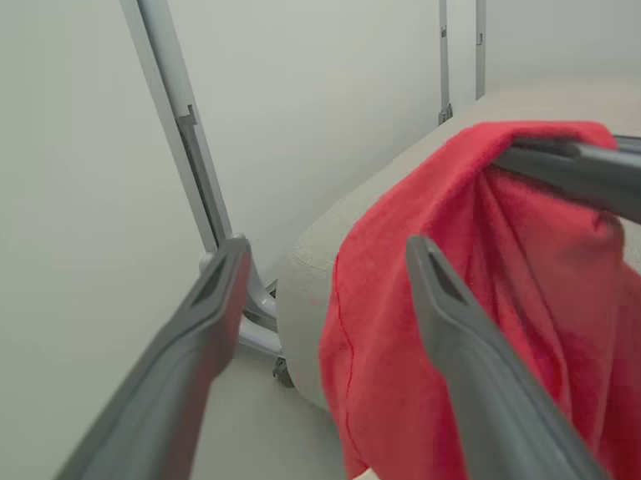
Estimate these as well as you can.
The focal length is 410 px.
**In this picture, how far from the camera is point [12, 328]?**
roughly 54.1 cm

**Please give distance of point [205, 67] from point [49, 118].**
roughly 26.6 cm

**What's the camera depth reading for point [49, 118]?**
roughly 52.8 cm

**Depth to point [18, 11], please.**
roughly 47.6 cm

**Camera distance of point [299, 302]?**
roughly 52.4 cm

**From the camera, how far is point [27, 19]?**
roughly 48.6 cm

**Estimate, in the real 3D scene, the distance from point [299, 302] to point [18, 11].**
roughly 48.8 cm

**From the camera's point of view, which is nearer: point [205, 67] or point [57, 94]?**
point [57, 94]

